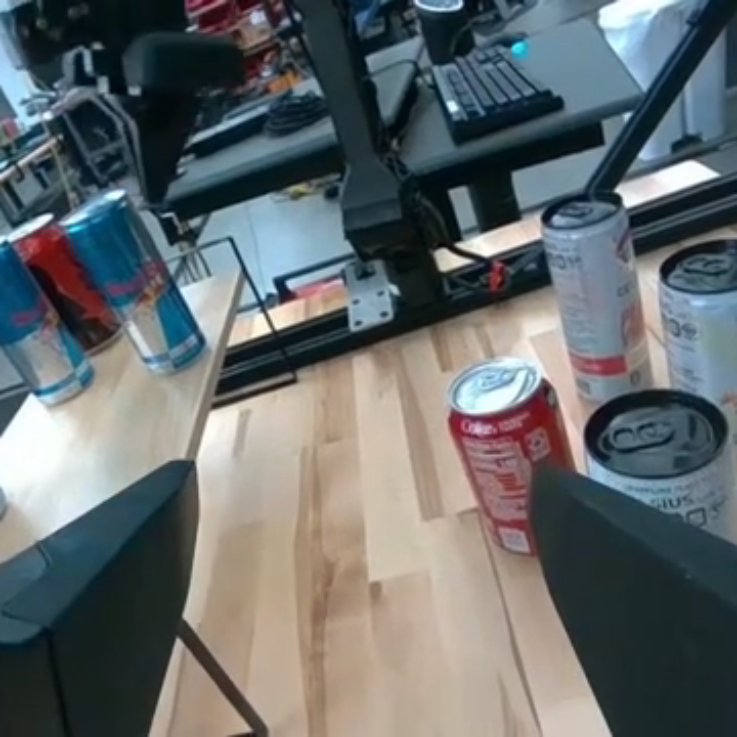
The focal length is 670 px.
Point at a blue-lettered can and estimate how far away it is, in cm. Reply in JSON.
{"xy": [105, 228], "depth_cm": 46.6}
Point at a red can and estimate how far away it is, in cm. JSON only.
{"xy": [506, 420], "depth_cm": 37.2}
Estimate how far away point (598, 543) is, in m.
0.085
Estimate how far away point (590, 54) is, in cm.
108.6
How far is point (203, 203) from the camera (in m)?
1.121
